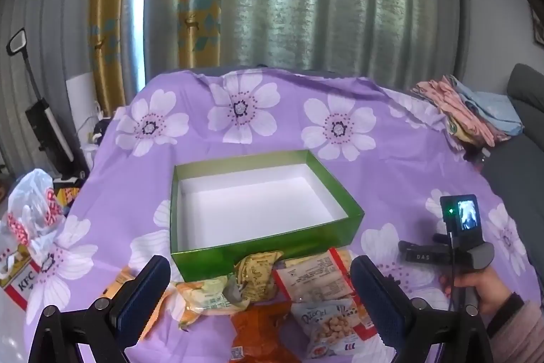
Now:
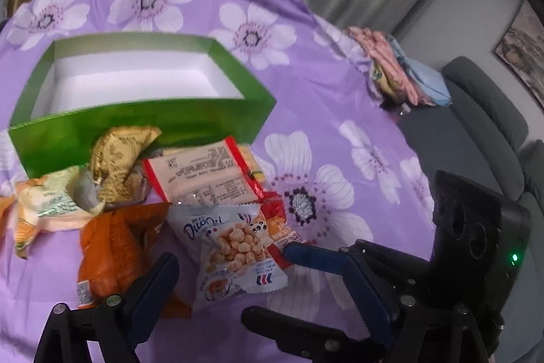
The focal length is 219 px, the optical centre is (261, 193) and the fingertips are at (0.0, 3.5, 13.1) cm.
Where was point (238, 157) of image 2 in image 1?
[339, 262]
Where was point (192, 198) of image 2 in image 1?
[307, 297]
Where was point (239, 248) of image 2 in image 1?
[334, 328]
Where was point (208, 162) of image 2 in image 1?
[318, 270]
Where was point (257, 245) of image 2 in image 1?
[346, 326]
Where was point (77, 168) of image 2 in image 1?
[226, 277]
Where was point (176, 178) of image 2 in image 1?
[296, 283]
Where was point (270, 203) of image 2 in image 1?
[359, 296]
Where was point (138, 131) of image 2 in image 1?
[268, 254]
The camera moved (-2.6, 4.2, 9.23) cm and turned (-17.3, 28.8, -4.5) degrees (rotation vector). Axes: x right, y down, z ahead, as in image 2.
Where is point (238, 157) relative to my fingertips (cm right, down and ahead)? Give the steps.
Same point in image 1: (339, 262)
Lens distortion: too large to triangulate
Depth ≈ 21.3 cm
Right of the camera = (x - centre x) · depth / focal length = (238 - 261) · 21.3 / 219 = -2.2 cm
Down from the camera = (y - centre y) · depth / focal length = (157 - 193) · 21.3 / 219 = -3.5 cm
From the fingertips = (right, down, depth) - fingertips = (-2.2, -3.5, 21.3) - (0.0, 3.5, 13.1) = (-2.2, -7.0, 8.2) cm
Would closing now pinch that exact spot? no
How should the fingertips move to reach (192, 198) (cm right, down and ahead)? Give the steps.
Same point in image 1: (307, 297)
Lens distortion: too large to triangulate
Depth ≈ 16.9 cm
Right of the camera ≈ -5.5 cm
Down from the camera ≈ 0.4 cm
From the fingertips = (right, down, depth) - fingertips = (-5.5, 0.4, 16.9) - (0.0, 3.5, 13.1) = (-5.5, -3.1, 3.8) cm
Would closing now pinch that exact spot? no
